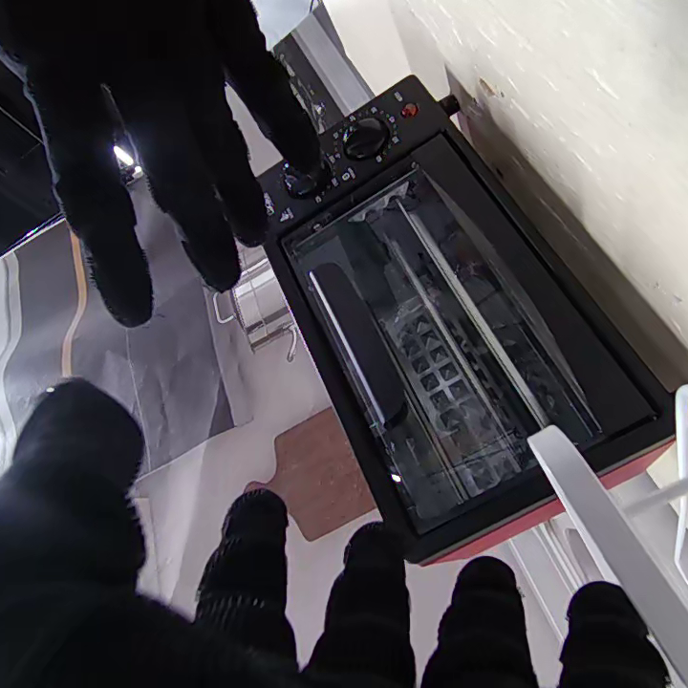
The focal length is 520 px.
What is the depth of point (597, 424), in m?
0.29
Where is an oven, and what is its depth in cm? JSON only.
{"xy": [467, 350], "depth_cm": 33.6}
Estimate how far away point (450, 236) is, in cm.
36.6
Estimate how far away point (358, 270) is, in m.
0.39
